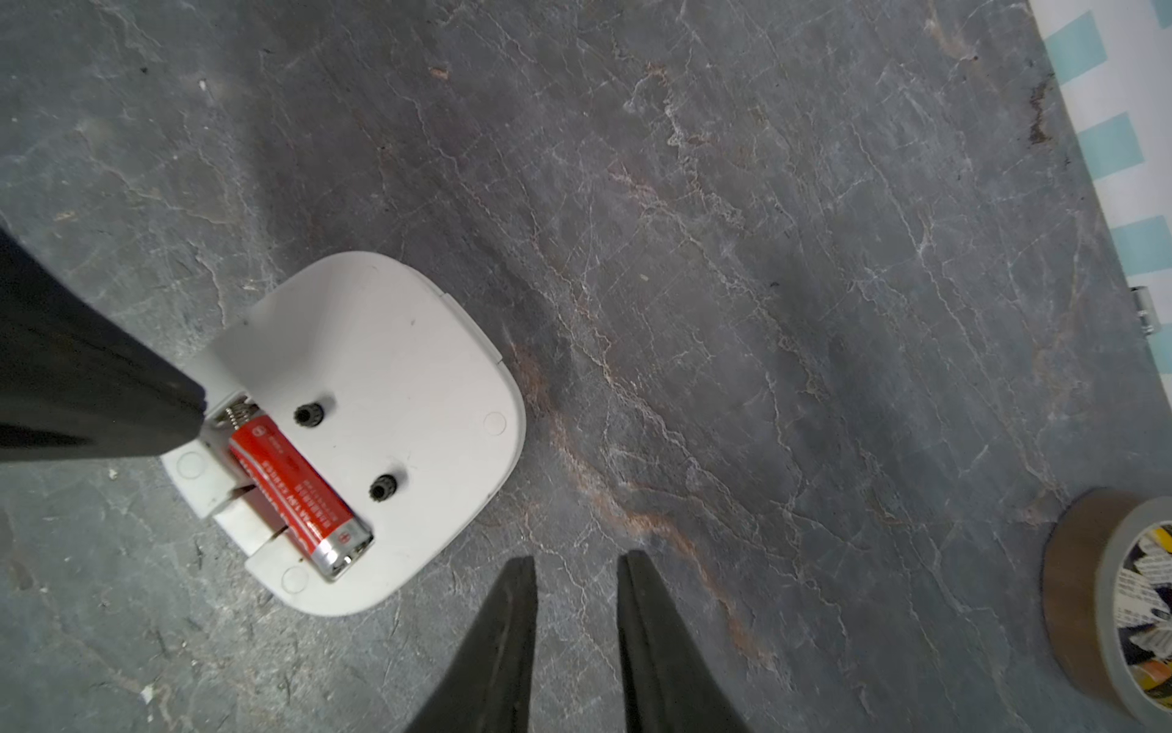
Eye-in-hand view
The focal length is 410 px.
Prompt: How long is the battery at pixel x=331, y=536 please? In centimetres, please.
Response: 5.7

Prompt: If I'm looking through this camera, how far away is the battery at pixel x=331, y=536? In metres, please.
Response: 0.122

